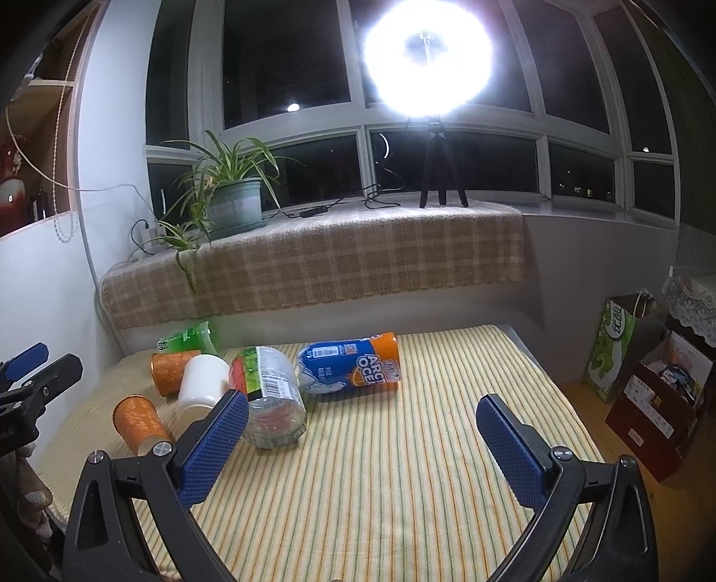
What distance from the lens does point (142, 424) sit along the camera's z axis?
0.225 m

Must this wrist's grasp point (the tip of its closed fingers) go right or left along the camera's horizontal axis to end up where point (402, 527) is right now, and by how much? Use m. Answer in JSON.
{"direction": "right", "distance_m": 0.034}

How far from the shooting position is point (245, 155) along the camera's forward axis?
0.994 metres

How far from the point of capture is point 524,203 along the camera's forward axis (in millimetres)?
1053

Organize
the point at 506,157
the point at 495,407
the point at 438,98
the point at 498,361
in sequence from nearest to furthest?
the point at 495,407
the point at 498,361
the point at 438,98
the point at 506,157

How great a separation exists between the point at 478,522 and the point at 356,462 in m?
0.134

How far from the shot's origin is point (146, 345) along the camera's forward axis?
0.513 metres

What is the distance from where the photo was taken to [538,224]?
40.9 cm

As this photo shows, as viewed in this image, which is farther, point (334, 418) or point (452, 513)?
point (334, 418)

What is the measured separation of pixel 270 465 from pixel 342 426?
0.310ft

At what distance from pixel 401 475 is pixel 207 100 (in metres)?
1.474

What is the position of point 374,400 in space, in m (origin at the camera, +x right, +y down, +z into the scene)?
(0.018, 0.112, 0.330)

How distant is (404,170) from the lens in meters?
1.073

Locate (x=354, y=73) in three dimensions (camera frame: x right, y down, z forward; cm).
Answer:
(-2.2, -100.6, 84.8)

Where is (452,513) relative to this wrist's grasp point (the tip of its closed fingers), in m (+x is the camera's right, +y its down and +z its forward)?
(0.078, 0.137, 0.050)

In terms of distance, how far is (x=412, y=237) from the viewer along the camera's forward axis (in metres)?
0.423

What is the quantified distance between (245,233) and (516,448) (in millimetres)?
538

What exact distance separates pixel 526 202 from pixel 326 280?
1137mm

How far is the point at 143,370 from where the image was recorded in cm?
42.6

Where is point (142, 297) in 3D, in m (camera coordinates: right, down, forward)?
(-0.468, -0.028, 0.460)

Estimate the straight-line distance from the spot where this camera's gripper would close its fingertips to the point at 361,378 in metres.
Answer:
0.203

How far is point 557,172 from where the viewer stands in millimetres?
1006

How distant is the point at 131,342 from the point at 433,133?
832 mm

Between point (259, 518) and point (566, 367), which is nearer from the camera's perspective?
point (259, 518)

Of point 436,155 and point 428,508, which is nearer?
point 428,508

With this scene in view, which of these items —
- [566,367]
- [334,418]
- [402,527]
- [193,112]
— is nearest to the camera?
[402,527]

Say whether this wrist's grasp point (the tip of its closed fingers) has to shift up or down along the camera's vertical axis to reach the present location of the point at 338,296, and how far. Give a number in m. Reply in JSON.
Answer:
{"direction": "up", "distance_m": 0.061}
